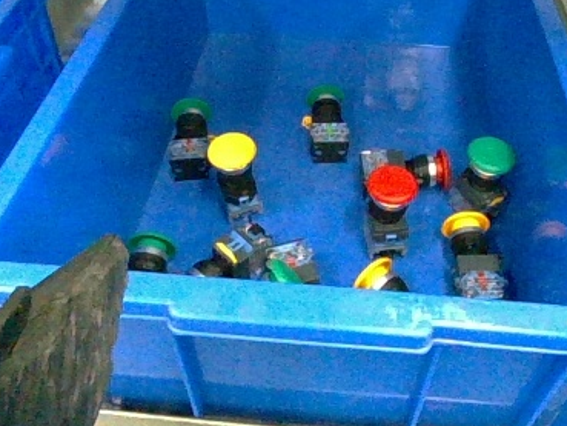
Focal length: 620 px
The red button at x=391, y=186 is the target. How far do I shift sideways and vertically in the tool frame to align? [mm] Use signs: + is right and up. (48, -210)
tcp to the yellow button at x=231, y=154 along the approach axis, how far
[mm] 358
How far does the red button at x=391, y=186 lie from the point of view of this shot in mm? 480
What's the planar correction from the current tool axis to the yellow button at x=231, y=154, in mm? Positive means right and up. (-81, -206)
